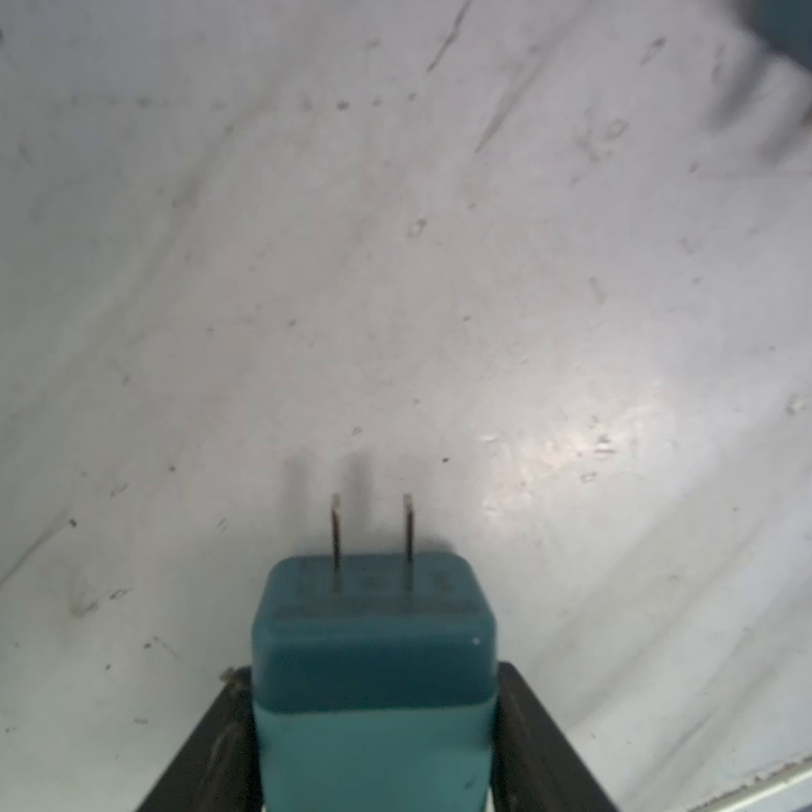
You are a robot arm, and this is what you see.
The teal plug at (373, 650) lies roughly 2.9 centimetres from the fingertips.
